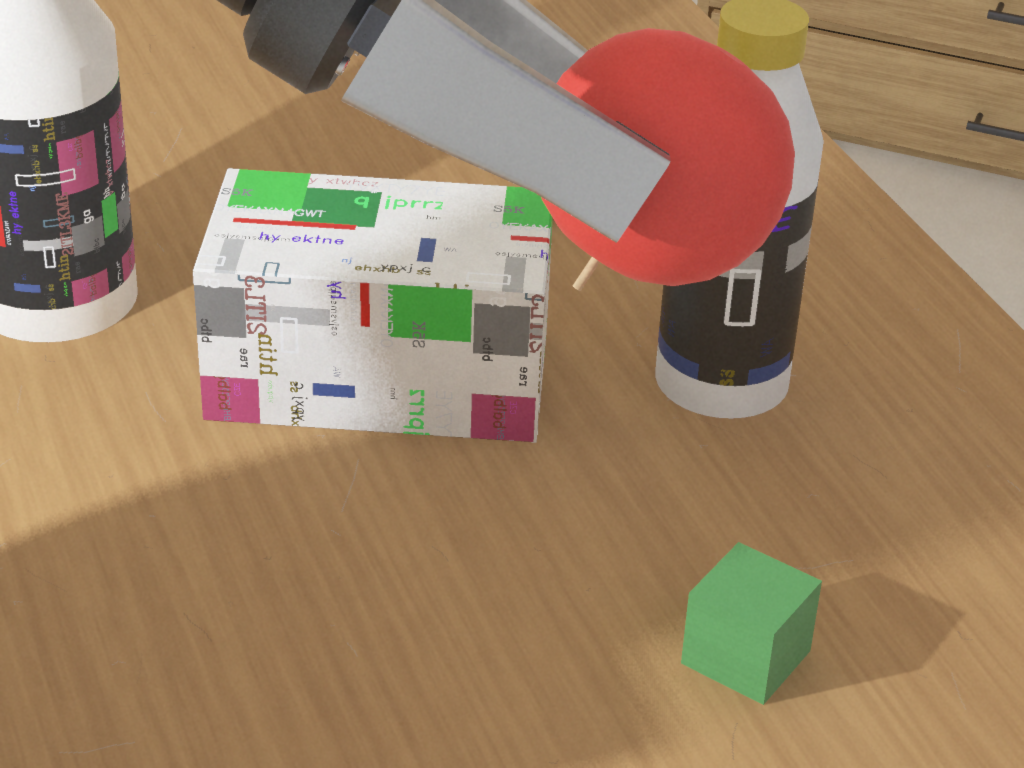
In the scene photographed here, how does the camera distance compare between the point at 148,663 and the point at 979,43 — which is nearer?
the point at 148,663

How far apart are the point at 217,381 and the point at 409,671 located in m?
0.148

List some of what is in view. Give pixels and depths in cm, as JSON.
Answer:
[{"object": "cube", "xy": [750, 622], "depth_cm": 64.8}]

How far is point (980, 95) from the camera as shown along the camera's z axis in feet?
8.325

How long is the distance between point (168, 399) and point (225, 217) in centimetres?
7.4

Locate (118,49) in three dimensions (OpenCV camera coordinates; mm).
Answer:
(-187, -159, 996)

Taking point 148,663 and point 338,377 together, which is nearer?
point 148,663

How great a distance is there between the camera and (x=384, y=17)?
478 mm

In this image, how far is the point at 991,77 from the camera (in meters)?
2.519

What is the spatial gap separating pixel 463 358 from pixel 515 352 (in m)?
0.019

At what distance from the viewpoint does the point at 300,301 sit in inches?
28.91

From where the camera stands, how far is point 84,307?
2.629 feet

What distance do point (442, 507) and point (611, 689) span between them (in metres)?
0.104

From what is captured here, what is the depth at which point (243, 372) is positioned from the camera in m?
0.754

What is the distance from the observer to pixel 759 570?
668 mm

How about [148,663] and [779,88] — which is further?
[779,88]

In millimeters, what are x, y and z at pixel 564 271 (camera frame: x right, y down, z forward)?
(21, -46, 857)

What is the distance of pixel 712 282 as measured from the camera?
748mm
